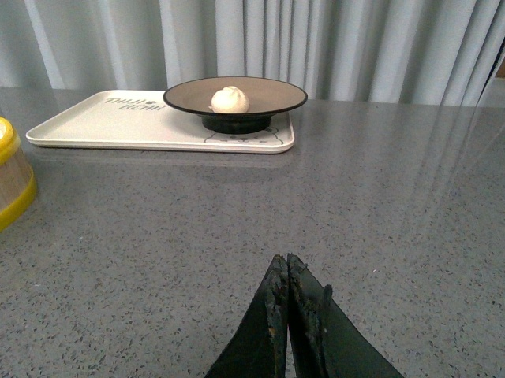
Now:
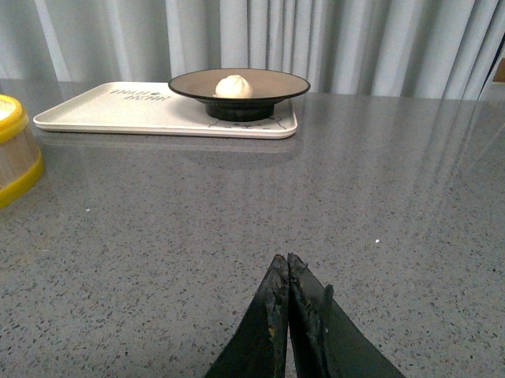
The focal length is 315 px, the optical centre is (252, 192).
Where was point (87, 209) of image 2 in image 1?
[81, 237]
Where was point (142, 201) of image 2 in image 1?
[136, 226]
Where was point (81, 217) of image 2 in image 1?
[74, 246]
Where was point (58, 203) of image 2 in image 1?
[51, 230]
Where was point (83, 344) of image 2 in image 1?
out of view
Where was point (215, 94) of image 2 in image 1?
[210, 106]
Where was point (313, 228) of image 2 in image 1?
[310, 257]
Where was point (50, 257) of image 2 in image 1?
[42, 292]
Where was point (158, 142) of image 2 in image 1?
[153, 157]
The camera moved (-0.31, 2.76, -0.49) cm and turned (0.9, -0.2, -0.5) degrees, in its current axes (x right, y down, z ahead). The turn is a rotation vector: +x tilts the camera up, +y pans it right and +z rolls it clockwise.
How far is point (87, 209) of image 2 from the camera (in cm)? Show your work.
In image 1: (81, 237)
Lens distortion: small
Corrected for the turn = (81, 237) rotated by (-0.9, 0.2, 0.5) degrees = (82, 240)
Disparity in y = 240 - 209 = 31 px
Pixels from centre = 240 - 192 = 48 px
Depth = (focal length · move down - pixels from centre · move ahead) / disparity = (315 · 2.76 - 48 · (-0.49)) / 31 = (869.4 - (-23.52)) / 31 = 892.92 / 31 = 28.8 cm
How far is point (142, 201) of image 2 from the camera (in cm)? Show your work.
In image 1: (136, 226)
Lens distortion: small
Corrected for the turn = (136, 226) rotated by (-0.9, 0.2, 0.5) degrees = (137, 230)
Disparity in y = 230 - 201 = 29 px
Pixels from centre = 230 - 192 = 38 px
Depth = (focal length · move down - pixels from centre · move ahead) / disparity = (315 · 2.76 - 38 · (-0.49)) / 29 = (869.4 - (-18.62)) / 29 = 888.02 / 29 = 30.6 cm
